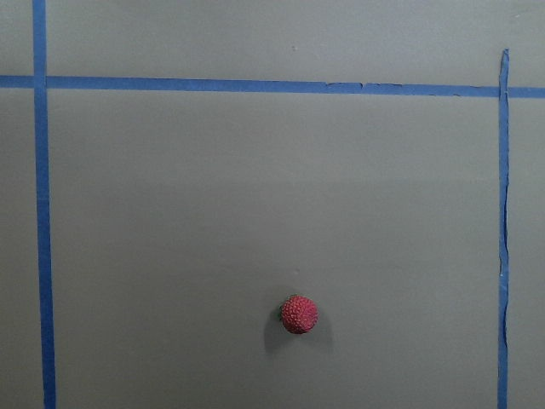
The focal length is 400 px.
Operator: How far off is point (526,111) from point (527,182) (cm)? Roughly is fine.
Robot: I'd say 7 cm.
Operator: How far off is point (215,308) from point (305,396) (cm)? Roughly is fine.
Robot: I'd say 11 cm.
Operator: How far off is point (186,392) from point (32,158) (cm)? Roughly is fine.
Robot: I'd say 23 cm.
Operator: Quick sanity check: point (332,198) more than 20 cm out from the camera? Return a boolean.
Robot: True
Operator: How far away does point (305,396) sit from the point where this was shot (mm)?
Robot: Close to 346 mm.
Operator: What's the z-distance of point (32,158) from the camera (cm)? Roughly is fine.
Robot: About 31 cm.
